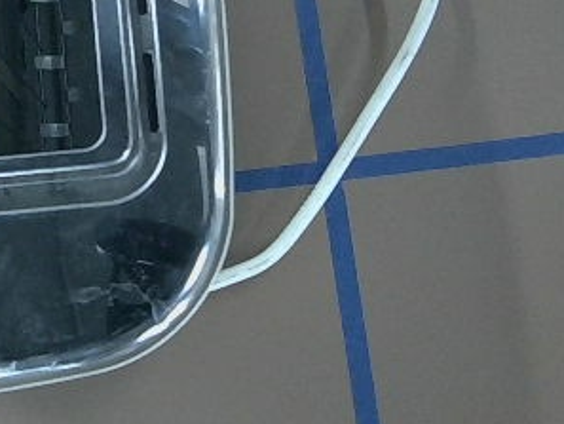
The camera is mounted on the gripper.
Can you tell how far the surface at [382, 225] is from the camera in inches?

16.0 in, roughly.

Taking depth into account, what's the distance between the surface at [282, 352] and the surface at [528, 402] in inches?

Looks like 4.2 in.

Does the surface at [147, 324] sit beyond the 5.2 in mark from the camera? Return a boolean.

true

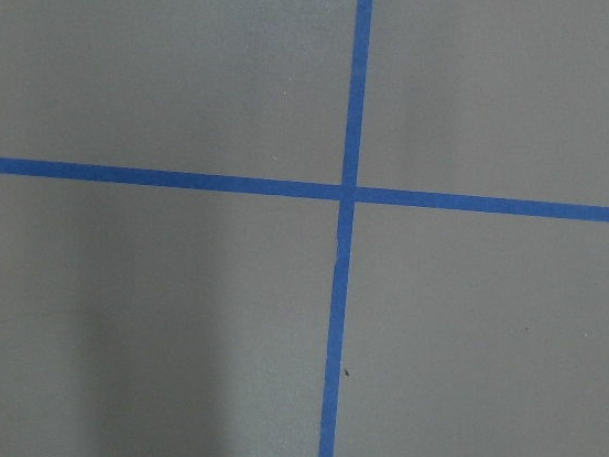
Can you tell how far the surface at [43, 240] is from the camera in inches?

13.0 in, roughly.

Taking depth into account, what's the distance between the surface at [423, 411] and the surface at [258, 57] in inches?

Looks like 10.4 in.

Does the surface at [423, 411] sit beyond the 10 in mark from the camera? Return a boolean.

true

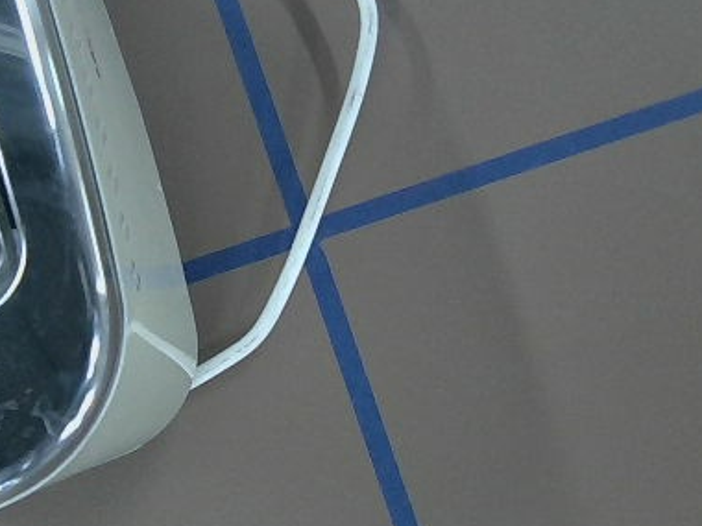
Can you tell how far the surface at [314, 216] is from the camera in inches?

14.1 in, roughly.

Taking depth into account, what's the distance between the surface at [211, 141] and the surface at [176, 56] in inches?

Looks like 1.6 in.

Does the surface at [91, 434] sit beyond the 12 in mark from the camera? Return a boolean.

false

